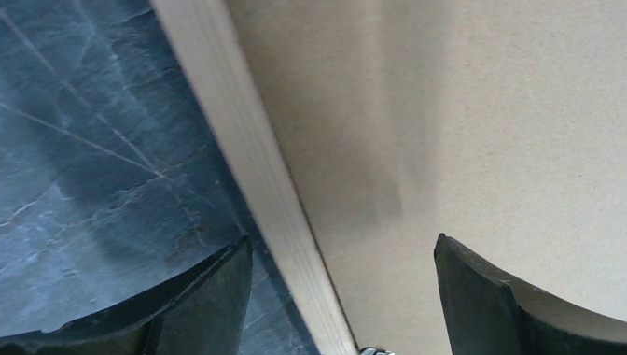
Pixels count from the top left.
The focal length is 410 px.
### Next: point column 174, row 214 or point column 373, row 323, which is closer to the camera?
point column 174, row 214

### Estimate how far point column 513, row 98 lies from point column 538, row 131 in the physical scene. Answer in inches. Leave out the unit.
0.9

### What's the z-distance of point column 215, row 276 from the camera? Answer in inches. Leave out the unit.
4.2

### How far back from the lens is point column 313, row 71? Answer in inches. Leave out the unit.
4.9

